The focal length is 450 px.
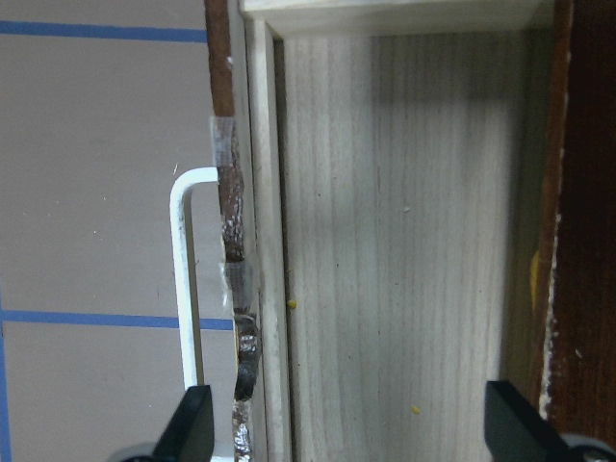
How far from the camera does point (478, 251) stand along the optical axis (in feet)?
0.85

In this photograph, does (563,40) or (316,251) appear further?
(316,251)

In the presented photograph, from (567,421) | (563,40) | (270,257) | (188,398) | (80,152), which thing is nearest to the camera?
(188,398)

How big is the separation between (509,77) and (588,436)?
0.591ft

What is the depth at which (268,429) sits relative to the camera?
0.784 ft

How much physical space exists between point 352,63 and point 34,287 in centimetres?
33.3

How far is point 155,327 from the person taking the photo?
0.40 metres

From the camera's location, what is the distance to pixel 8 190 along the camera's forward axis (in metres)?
0.38

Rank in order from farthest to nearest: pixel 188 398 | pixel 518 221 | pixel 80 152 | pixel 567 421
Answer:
1. pixel 80 152
2. pixel 518 221
3. pixel 567 421
4. pixel 188 398

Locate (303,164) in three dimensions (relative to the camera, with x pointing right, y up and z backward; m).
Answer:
(-0.004, 0.039, -0.254)

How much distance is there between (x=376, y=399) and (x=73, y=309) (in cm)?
27.8

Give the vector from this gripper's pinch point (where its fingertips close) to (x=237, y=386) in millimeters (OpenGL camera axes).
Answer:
(-47, -15, -51)

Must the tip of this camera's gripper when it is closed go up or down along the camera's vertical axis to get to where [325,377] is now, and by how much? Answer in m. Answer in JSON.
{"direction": "down", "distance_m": 0.032}

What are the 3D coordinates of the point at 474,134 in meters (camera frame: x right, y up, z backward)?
(0.092, 0.055, -0.250)

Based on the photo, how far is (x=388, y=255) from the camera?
26.2 centimetres

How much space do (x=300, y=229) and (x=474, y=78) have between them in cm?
12.8

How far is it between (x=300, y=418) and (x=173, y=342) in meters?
0.17

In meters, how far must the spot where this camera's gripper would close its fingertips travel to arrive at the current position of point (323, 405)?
0.13

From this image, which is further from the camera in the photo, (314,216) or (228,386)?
(228,386)

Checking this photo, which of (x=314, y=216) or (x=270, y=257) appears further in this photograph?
(x=314, y=216)

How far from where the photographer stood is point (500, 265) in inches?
10.30

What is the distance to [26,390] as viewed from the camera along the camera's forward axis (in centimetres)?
40.4

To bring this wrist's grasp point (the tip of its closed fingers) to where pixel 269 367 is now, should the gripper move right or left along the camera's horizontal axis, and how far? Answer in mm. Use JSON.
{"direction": "left", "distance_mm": 34}

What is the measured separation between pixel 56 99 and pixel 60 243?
121mm

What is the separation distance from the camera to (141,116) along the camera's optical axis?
1.214ft

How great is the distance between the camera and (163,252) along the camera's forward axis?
1.268ft

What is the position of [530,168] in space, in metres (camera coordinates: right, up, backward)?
(0.124, 0.036, -0.252)
